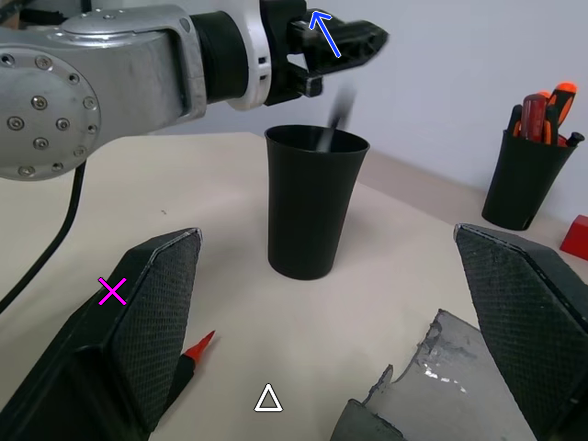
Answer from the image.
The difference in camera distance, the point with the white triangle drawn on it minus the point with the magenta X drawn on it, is 13.3cm.
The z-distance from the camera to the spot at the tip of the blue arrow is 21.7cm.
